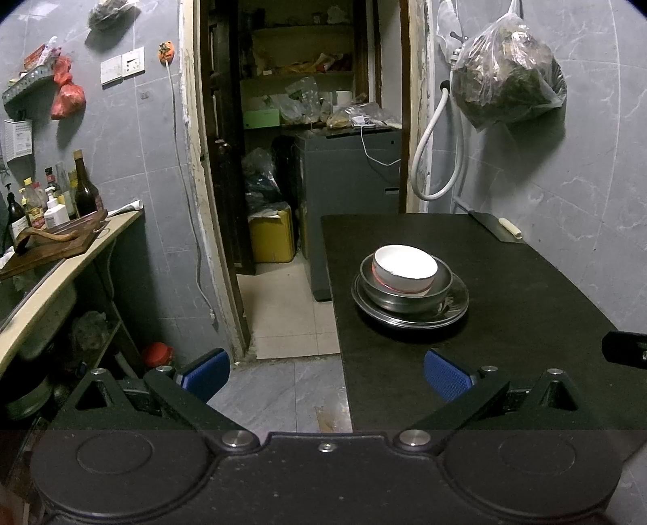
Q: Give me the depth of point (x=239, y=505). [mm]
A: Estimated at 39 mm.
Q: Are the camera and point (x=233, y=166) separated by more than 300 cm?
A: Nope
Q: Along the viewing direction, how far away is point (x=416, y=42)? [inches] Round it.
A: It's about 28 in away.
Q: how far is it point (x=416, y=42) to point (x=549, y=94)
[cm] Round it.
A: roughly 55 cm
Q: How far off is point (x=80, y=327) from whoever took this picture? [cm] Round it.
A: I'd say 80 cm.
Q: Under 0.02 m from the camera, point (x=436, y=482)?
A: Nope
